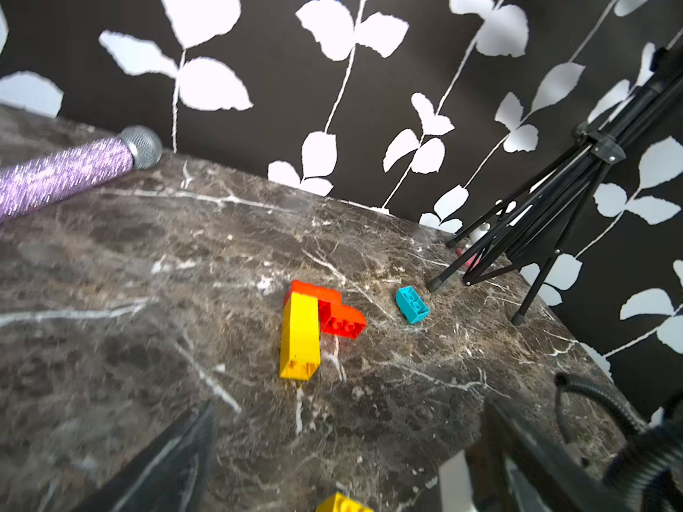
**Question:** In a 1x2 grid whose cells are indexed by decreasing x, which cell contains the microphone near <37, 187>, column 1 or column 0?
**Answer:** column 1

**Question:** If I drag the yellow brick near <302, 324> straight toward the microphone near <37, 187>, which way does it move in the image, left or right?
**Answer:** left

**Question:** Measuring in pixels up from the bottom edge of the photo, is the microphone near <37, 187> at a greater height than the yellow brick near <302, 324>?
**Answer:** yes

